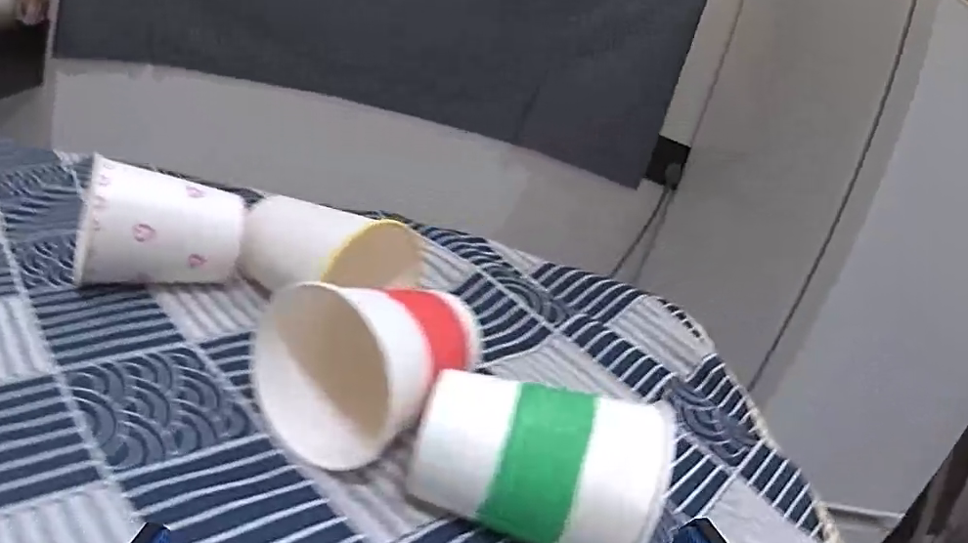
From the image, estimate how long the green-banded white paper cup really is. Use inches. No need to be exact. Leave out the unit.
4

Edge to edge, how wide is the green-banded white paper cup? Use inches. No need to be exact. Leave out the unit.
2

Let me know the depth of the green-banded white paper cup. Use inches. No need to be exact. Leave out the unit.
8

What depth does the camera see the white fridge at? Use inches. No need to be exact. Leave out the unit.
19

